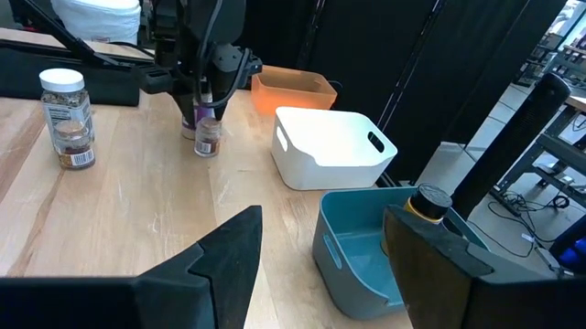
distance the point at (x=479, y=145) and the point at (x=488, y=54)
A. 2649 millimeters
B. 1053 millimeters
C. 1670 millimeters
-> C
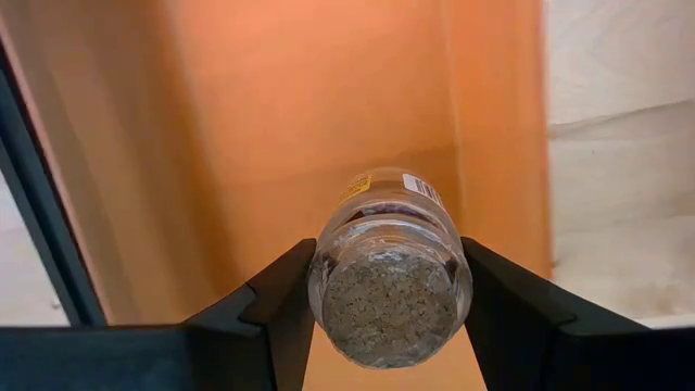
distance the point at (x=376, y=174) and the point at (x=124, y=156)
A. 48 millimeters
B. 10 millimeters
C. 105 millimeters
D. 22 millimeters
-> C
